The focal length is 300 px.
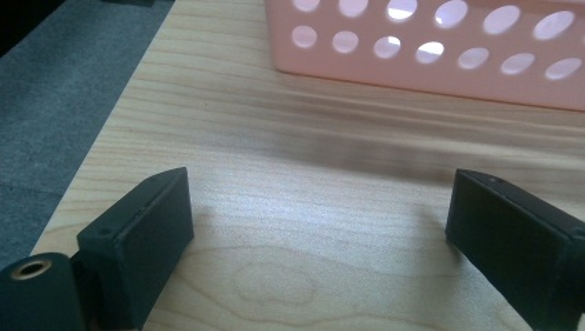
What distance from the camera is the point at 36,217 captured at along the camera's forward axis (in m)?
0.798

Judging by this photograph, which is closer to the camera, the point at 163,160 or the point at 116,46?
the point at 163,160

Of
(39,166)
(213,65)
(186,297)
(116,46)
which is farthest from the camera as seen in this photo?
(116,46)

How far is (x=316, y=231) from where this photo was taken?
0.348 ft

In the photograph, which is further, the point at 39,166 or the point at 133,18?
the point at 133,18

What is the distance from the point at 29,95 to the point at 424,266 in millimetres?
1352

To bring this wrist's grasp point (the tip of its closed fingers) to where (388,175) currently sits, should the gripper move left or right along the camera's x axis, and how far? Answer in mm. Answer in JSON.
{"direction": "right", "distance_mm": 28}

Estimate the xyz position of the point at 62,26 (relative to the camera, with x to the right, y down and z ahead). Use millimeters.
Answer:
(-943, -571, 1219)

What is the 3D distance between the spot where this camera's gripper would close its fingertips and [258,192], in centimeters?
2.3

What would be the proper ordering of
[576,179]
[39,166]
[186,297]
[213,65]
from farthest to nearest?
[39,166] > [213,65] > [576,179] > [186,297]

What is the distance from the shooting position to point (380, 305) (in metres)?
0.094

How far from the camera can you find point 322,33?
0.407 feet

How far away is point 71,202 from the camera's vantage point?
0.111 m

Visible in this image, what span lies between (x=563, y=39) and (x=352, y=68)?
0.254ft

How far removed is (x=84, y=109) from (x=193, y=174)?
111.0cm

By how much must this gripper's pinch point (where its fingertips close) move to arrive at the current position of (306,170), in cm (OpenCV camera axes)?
(-0.4, -0.6, 0.6)

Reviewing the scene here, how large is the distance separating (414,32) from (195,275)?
0.121 m

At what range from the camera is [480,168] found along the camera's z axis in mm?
120

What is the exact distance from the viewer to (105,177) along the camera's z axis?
0.117 metres

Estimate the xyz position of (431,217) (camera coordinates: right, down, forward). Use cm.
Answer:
(5.1, 1.9, 10.9)

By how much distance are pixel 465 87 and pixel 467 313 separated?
0.094m

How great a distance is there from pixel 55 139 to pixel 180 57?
103.4 centimetres

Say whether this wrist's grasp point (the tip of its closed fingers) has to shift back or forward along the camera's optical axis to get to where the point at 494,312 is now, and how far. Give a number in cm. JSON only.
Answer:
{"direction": "back", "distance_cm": 2.1}

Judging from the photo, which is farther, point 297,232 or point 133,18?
point 133,18

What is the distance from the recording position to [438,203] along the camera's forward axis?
0.112 m

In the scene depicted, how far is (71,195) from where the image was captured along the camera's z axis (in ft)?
0.369

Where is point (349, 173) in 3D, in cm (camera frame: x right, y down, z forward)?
(2.3, 0.3, 11.9)
